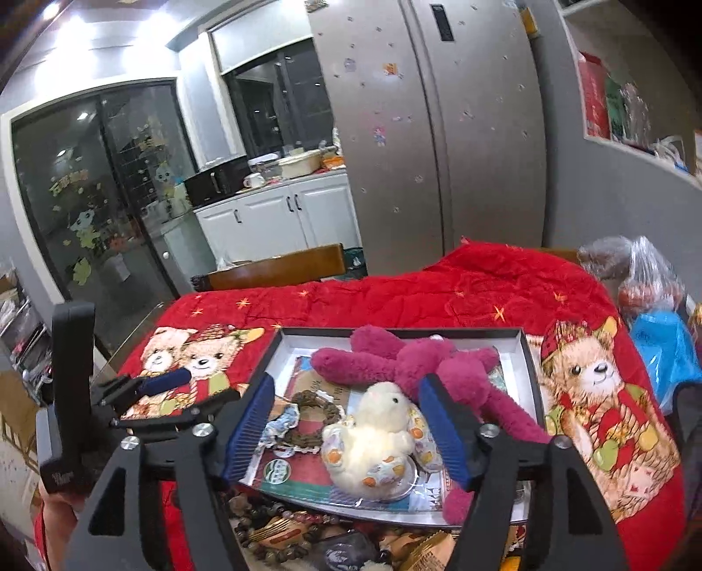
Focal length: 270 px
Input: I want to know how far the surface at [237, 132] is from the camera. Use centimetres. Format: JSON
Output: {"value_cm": 174.5}
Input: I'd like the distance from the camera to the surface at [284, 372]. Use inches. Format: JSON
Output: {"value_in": 13.1}
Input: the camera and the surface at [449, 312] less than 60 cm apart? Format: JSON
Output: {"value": true}
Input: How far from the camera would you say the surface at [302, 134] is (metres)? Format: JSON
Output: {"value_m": 1.734}
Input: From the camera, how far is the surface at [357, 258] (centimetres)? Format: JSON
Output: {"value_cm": 159.1}
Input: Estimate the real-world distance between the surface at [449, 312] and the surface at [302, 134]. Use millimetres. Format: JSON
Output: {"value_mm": 1944}
